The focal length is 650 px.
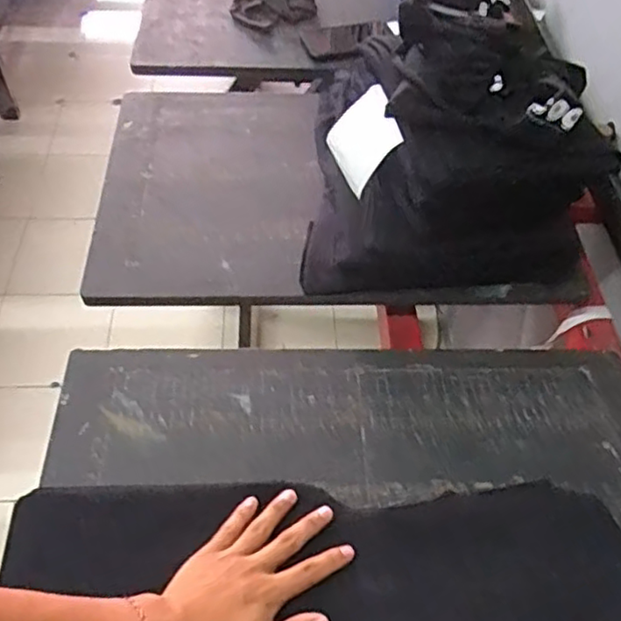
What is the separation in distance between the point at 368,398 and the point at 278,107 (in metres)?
0.529

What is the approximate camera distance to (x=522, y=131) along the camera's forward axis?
0.669m

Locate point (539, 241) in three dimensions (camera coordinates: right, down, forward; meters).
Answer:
(0.265, -0.080, 0.761)

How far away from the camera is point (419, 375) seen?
0.701 m

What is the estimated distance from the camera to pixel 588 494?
61.7cm

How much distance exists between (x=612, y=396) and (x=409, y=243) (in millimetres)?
279

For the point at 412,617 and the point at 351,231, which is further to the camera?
the point at 351,231

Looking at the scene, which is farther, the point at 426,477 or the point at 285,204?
the point at 285,204

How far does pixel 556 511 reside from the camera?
0.600 metres

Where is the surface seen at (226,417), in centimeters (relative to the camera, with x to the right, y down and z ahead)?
(-8.6, 10.9, 66.1)

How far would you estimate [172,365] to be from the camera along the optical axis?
0.691m

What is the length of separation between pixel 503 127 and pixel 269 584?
492 millimetres

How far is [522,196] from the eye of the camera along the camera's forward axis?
72.5cm

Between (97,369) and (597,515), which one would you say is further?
(97,369)

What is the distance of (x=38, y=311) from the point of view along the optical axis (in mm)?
1905

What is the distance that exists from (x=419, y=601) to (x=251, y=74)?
849mm

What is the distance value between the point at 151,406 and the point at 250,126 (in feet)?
1.598

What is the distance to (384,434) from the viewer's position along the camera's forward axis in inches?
25.79

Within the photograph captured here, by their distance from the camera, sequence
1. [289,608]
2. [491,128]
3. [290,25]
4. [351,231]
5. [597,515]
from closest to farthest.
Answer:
[289,608], [597,515], [491,128], [351,231], [290,25]

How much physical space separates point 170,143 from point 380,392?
0.506 m

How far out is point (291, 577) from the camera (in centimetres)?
53.1

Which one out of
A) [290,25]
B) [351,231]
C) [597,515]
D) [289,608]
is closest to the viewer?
[289,608]

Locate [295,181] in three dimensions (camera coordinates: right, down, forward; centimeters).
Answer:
(-2.0, -17.3, 89.5)
